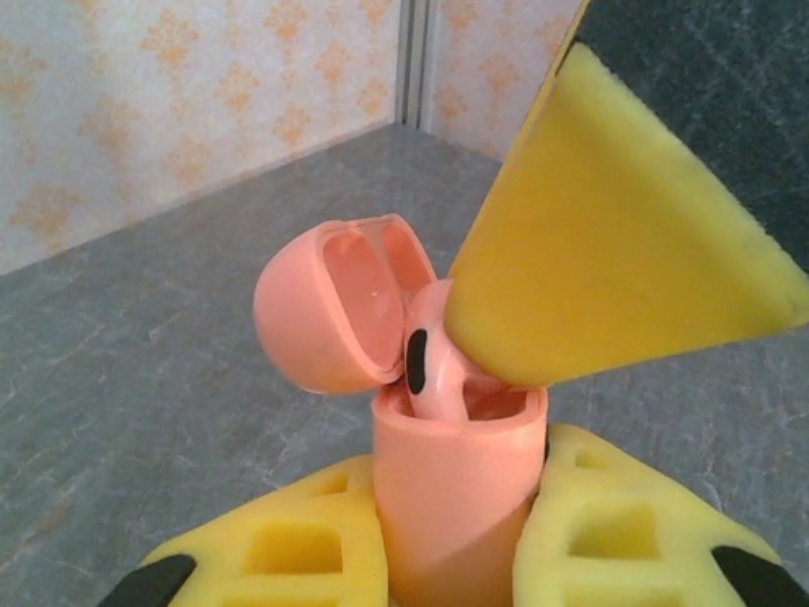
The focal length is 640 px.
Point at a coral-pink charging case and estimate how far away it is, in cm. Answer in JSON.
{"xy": [313, 338], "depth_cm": 7.2}
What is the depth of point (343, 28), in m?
0.774
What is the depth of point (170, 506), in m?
0.374
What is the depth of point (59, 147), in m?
0.552
